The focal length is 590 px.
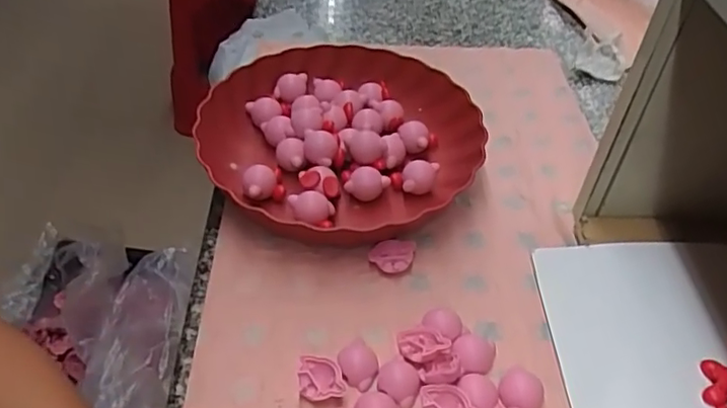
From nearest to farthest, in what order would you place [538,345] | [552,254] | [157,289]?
[538,345] < [552,254] < [157,289]

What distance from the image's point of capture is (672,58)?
378 mm

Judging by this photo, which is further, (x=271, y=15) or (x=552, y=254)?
(x=271, y=15)

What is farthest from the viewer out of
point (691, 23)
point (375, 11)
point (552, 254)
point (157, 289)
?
point (157, 289)

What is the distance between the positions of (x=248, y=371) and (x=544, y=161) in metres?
0.331

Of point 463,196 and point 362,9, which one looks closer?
point 463,196

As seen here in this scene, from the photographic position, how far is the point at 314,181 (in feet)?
1.611

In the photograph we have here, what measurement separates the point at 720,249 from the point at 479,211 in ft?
0.598

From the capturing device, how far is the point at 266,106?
0.555 metres

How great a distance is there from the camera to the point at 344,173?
502 millimetres

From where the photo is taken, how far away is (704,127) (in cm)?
40.2

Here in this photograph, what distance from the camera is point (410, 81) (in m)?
0.589

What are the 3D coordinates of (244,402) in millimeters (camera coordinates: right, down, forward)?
(-77, 128, 377)

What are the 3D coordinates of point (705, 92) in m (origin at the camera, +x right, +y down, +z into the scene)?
(0.220, -0.072, 0.383)

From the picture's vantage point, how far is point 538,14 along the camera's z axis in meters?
0.742

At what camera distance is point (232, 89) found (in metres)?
0.547

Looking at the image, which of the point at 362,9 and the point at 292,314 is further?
the point at 362,9

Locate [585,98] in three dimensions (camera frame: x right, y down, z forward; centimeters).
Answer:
(23.3, -11.0, 62.4)

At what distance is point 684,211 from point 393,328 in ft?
0.825

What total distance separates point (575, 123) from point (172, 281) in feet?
2.643

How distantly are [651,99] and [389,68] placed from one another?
10.49 inches

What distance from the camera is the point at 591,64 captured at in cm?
65.4

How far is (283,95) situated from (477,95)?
0.659ft
